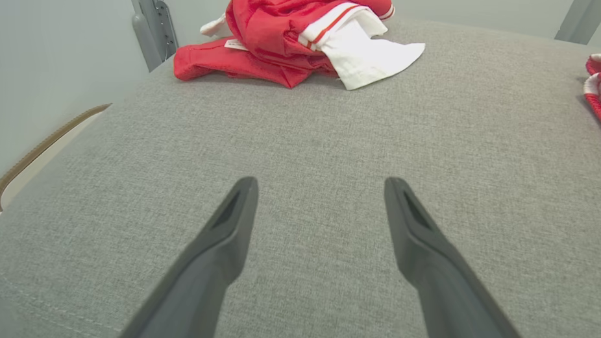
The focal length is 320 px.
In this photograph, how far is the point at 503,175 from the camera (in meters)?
0.22

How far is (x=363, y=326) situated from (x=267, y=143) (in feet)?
0.47

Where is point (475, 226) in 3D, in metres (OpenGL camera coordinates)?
(0.110, -0.036, -0.195)

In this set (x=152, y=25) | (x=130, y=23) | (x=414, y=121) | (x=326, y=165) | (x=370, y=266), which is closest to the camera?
(x=370, y=266)

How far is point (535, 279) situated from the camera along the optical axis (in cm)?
17.3

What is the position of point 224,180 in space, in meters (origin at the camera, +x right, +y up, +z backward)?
(-0.052, -0.008, -0.224)

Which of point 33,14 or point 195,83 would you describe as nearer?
point 195,83

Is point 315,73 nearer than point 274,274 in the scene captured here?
No

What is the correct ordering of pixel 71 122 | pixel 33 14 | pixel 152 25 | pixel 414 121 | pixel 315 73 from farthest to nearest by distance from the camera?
pixel 152 25 → pixel 71 122 → pixel 33 14 → pixel 315 73 → pixel 414 121

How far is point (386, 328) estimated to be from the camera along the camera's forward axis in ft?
0.55

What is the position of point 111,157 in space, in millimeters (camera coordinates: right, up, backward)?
(-145, 9, -247)

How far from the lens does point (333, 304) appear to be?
0.17m

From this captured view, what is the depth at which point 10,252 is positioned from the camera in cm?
20.8

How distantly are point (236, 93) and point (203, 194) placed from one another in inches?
4.63

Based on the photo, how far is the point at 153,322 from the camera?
6.2cm

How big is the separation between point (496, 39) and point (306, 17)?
263 millimetres

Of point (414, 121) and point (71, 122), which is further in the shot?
point (71, 122)

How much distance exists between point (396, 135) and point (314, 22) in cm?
12.6

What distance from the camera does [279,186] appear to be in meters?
0.22

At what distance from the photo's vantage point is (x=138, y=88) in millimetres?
329

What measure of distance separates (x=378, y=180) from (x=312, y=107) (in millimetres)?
92

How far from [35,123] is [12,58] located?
0.11 meters

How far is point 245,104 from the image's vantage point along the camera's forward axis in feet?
0.92
